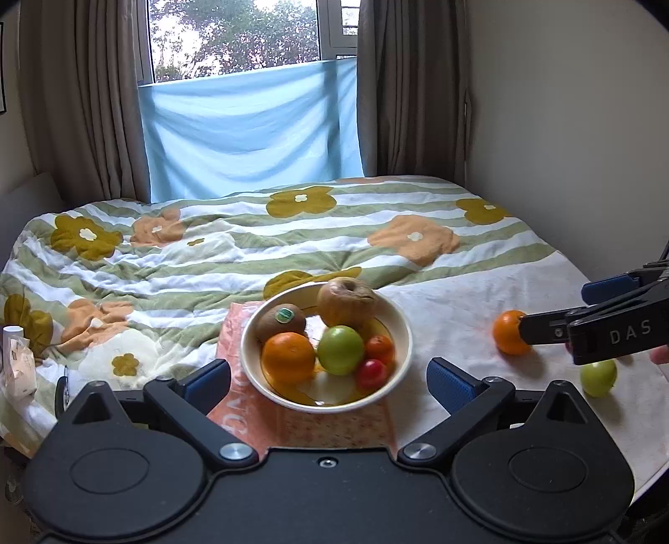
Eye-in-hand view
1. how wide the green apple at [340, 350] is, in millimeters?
~48 millimeters.
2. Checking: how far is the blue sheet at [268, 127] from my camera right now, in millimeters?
~1393 millimeters.
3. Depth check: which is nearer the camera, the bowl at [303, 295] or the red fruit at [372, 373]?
The red fruit.
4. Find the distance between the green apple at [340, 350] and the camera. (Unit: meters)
~0.317 meters.
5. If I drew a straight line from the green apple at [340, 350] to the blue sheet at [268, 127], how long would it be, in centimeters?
~142.5 centimeters.
